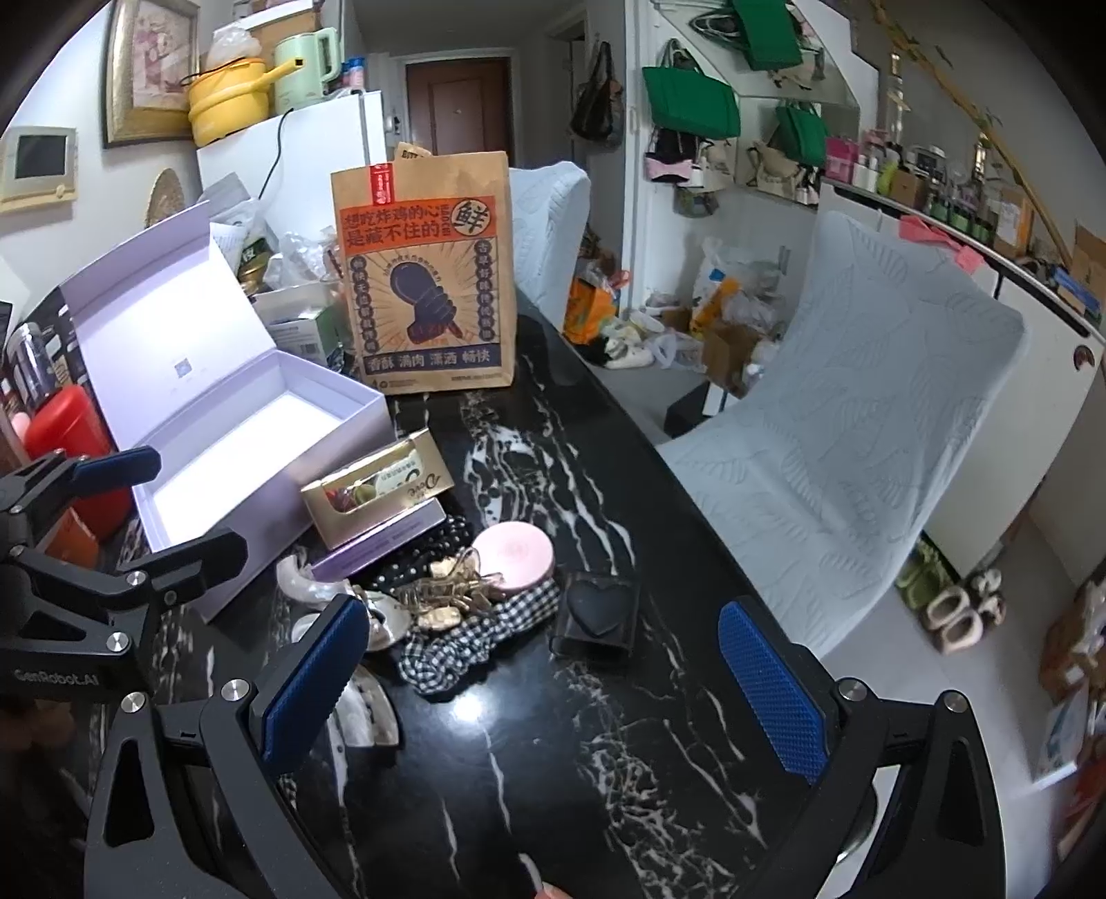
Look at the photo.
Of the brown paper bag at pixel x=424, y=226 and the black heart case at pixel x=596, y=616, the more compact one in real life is the black heart case.
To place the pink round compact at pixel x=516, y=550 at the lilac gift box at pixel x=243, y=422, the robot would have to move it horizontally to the left in the image.
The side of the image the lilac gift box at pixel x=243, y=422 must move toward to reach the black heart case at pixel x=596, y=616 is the right.
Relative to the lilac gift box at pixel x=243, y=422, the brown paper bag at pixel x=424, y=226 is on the right in the image.
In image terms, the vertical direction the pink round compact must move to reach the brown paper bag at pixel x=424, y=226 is up.
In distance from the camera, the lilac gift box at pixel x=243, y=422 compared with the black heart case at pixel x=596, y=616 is farther.
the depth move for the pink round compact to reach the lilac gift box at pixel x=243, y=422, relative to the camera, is farther
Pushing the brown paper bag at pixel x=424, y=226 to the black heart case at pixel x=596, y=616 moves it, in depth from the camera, closer
